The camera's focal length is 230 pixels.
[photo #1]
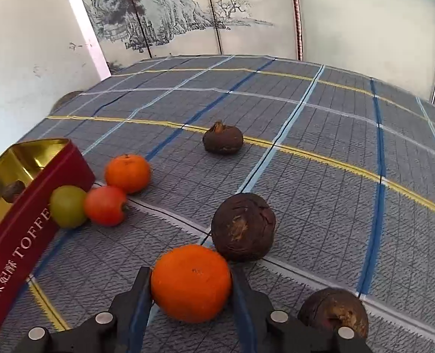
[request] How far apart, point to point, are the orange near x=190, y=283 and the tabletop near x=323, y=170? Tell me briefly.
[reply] Around 14.4 cm, point to point.
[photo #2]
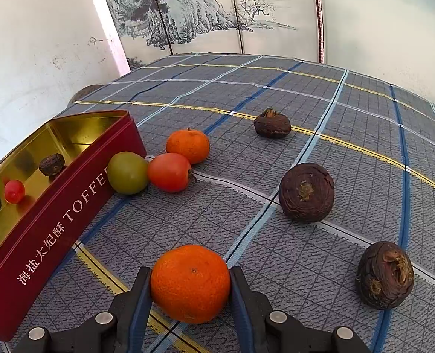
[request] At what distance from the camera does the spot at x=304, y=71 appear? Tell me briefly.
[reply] Depth: 40.6 cm.
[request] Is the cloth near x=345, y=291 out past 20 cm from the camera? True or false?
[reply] False.
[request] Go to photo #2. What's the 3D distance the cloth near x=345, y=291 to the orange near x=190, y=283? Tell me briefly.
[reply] The distance is about 9.0 cm.
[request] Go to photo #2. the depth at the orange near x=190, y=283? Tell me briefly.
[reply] I'd estimate 9.3 cm.
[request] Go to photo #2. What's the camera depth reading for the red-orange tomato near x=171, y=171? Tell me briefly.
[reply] I'd say 16.7 cm.
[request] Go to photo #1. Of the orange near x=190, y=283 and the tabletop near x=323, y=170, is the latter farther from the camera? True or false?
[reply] True.
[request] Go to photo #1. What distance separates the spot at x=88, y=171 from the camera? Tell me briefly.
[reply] 20.2 cm or so.
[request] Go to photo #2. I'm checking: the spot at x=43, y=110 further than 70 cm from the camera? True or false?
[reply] True.
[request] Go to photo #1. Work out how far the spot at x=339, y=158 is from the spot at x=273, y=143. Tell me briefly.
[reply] roughly 6.5 cm
